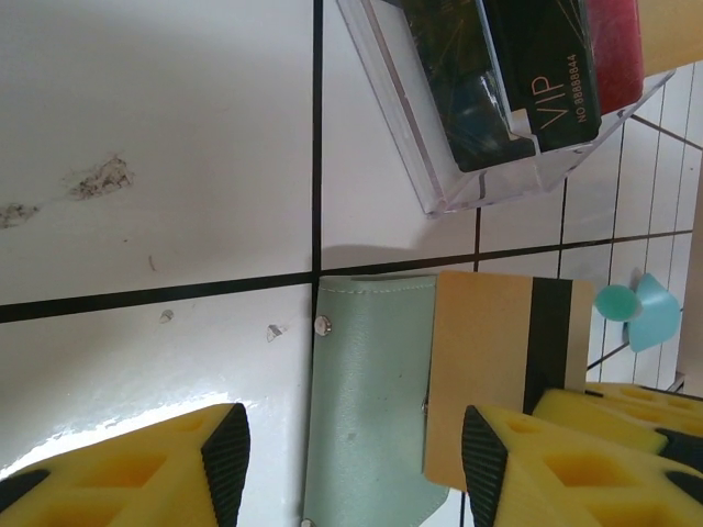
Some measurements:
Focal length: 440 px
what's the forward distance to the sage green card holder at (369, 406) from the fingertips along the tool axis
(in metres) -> 0.050m
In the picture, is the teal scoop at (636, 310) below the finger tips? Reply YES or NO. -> NO
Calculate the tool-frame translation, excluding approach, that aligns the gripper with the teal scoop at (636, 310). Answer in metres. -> right: 0.194m; down: 0.085m
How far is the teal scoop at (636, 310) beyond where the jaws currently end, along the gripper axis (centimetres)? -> 18.2cm
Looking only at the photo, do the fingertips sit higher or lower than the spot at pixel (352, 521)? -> higher
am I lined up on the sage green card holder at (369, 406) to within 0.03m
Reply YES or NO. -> NO
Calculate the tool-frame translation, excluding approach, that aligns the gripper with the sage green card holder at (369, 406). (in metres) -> right: 0.006m; down: 0.044m
